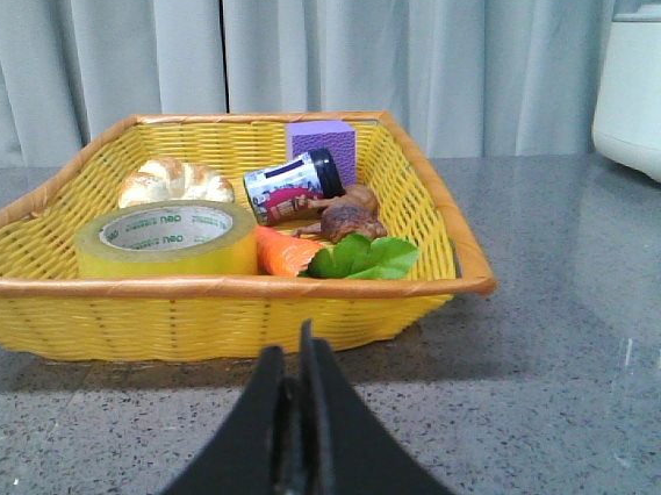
Input: Which side of the gripper jaws is the yellow basket seen at 209,314 on in the image, right or left?
Output: left
Input: Looking at the image, are the gripper's fingertips to the left or to the right of the purple block seen at 321,145?
Output: left
Input: Which is it for the yellow basket seen at 209,314 to reach the bread roll seen at 173,181: farther from the camera, or closer to it?
Output: farther
Input: Imagine someone sliding the black-capped tube over to the bread roll seen at 173,181. Right or left, in the image?
Output: left
Input: To get to the purple block seen at 321,145 in this view, which way must the yellow tape roll seen at 167,239 slide, left or right?
Output: right
Input: Picture-wise, is the yellow basket seen at 209,314 up or down from the bread roll seen at 173,181?
Output: down
